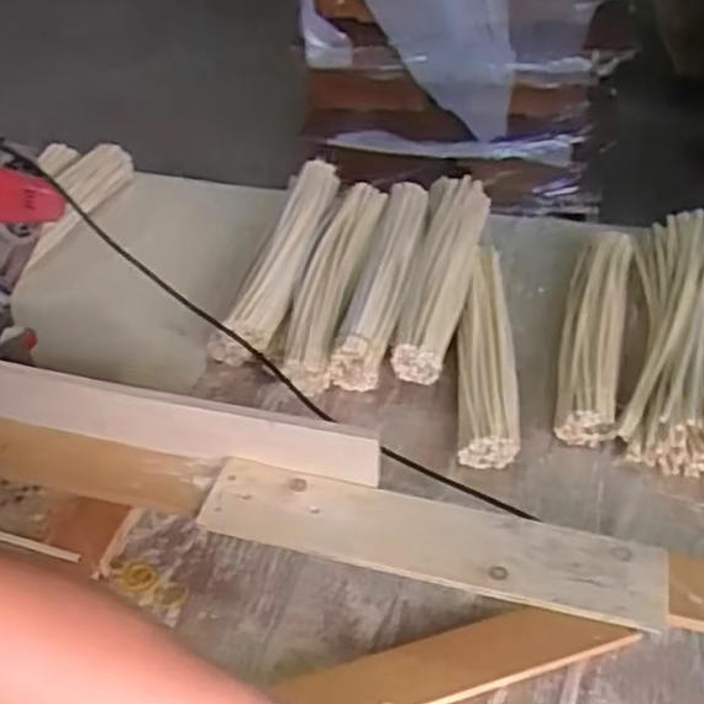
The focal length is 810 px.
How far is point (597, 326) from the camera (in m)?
0.973
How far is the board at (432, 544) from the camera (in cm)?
65.0
